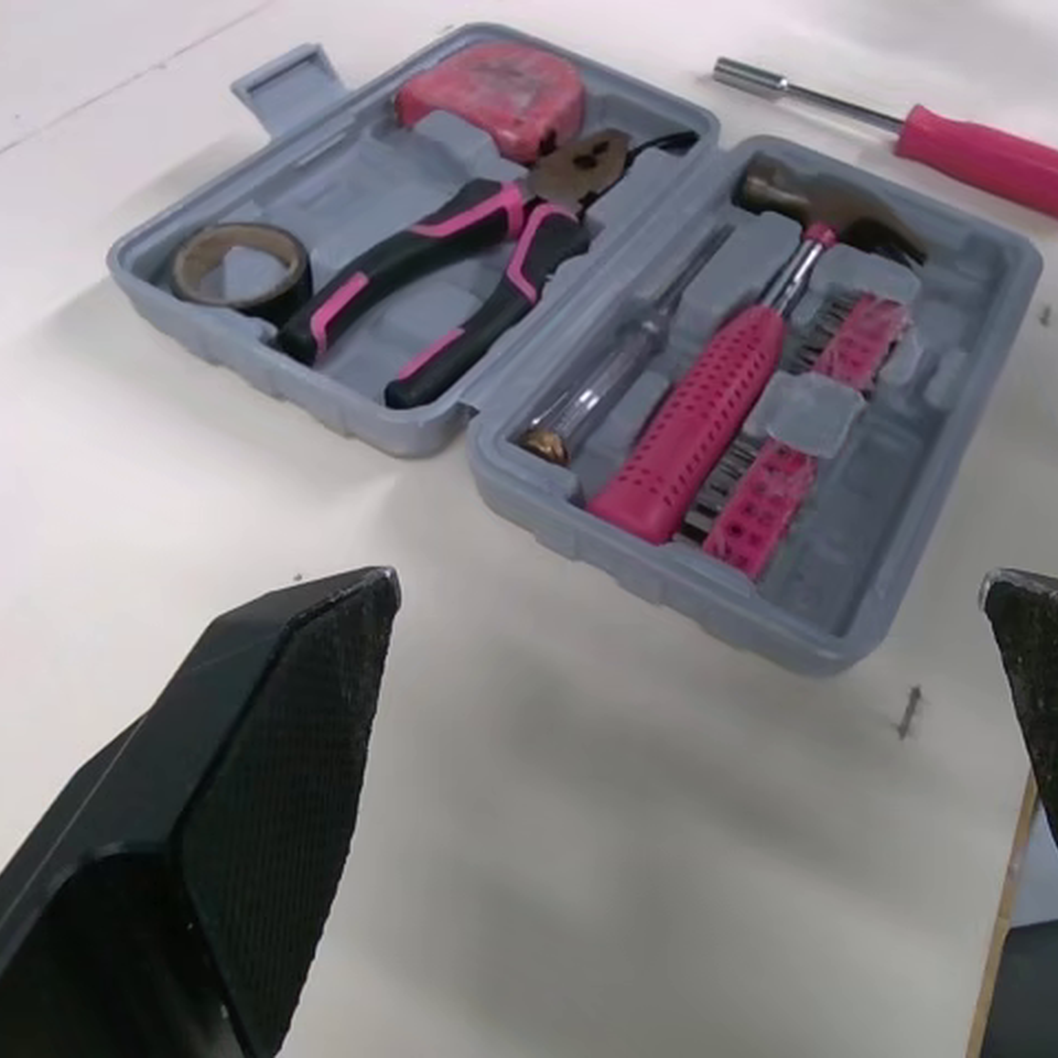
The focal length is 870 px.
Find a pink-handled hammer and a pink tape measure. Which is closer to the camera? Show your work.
Pink-handled hammer: at (704, 406), depth ≈ 24.6 cm
Pink tape measure: at (479, 91), depth ≈ 32.4 cm
Depths: 24.6 < 32.4
Closer: pink-handled hammer
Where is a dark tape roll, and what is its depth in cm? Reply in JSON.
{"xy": [241, 263], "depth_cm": 26.9}
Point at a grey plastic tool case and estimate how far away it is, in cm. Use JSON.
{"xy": [651, 552], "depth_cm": 21.4}
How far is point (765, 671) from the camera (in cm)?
21.6
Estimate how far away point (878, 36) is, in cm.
43.4
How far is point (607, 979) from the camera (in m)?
0.17
